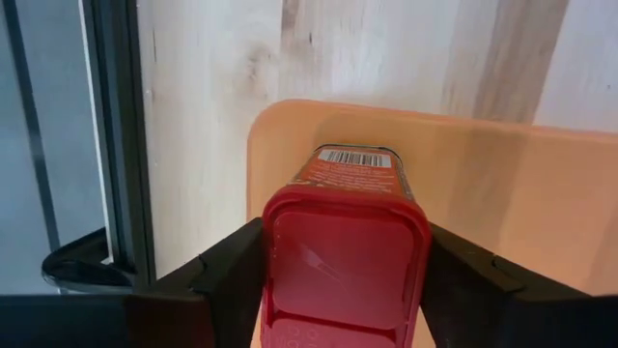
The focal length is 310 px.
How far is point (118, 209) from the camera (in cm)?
22.0
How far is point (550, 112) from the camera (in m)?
0.145
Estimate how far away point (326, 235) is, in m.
0.083
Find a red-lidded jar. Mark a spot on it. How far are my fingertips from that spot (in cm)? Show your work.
Where the fingertips would meet: pixel (339, 231), depth: about 11.0 cm
Red-lidded jar: pixel (349, 235), depth: about 8.2 cm
Forward = object depth - fingertip depth = 8.2 - 11.0 = -2.8 cm
Right of the fingertips: about 0.0 cm
Down from the fingertips: about -0.4 cm
Total distance = sqrt(forward^2 + right^2 + down^2) = sqrt((-2.8)^2 + 0.0^2 + (-0.4)^2) = 2.8 cm
